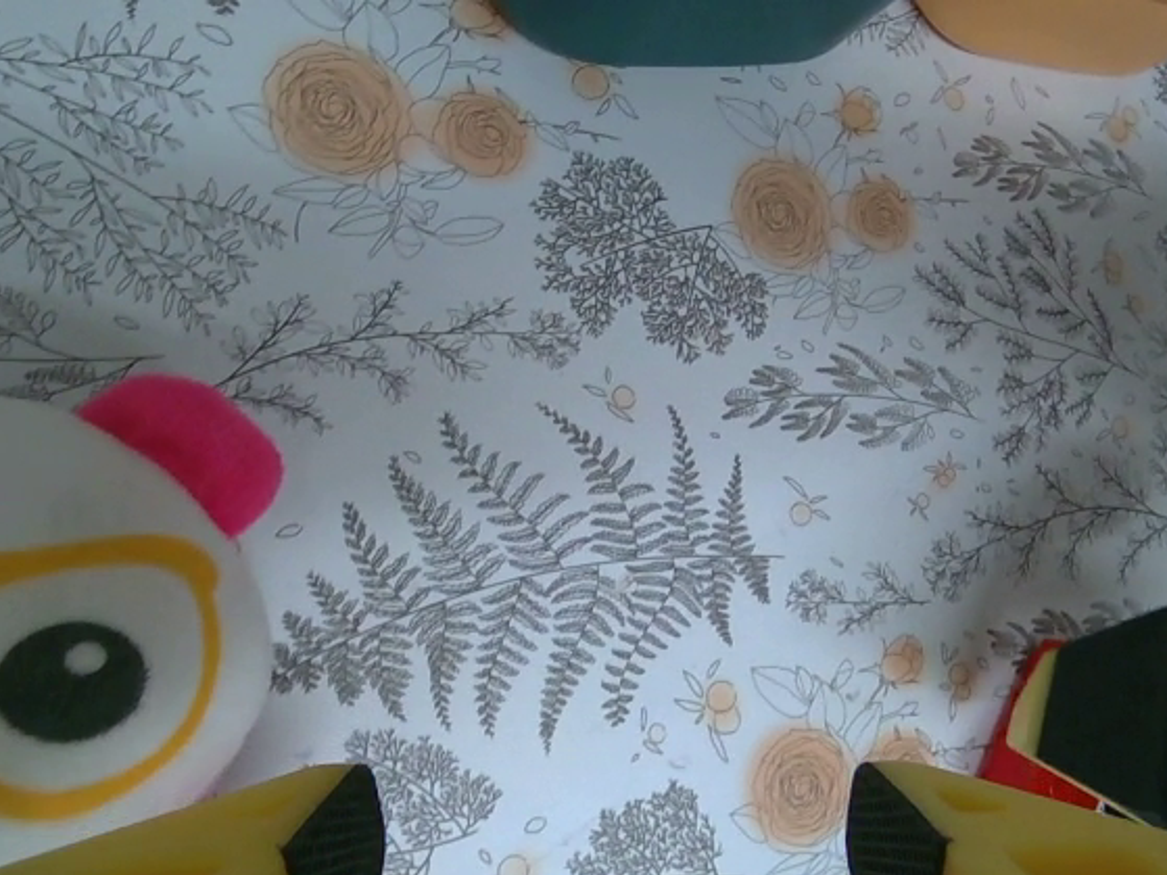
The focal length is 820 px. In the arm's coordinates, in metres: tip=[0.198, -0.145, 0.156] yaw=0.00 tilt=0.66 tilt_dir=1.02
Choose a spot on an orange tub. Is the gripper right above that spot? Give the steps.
Orange tub: at (1086, 36)
Spot straight below the gripper: (419, 676)
Offset right in the picture: about 0.233 m
Offset up in the picture: about 0.221 m
Picture right, in the arm's axes = (cos(yaw), sin(yaw)) = (cos(0.00), sin(0.00)) = (1.000, 0.000)
Picture up, in the arm's axes = (-sin(yaw), cos(yaw)) = (0.000, 1.000)
Move = offset right * picture right + offset up * picture up = 0.233 * (1.000, 0.000) + 0.221 * (0.000, 1.000) = (0.233, 0.221) m
New position = tip + move = (0.198, -0.145) + (0.233, 0.221) = (0.431, 0.076) m
Distance to move = sqrt(0.233^2 + 0.221^2) = 0.321 m
Lined up (within 0.02 m)? 0.321 >= 0.02, so no
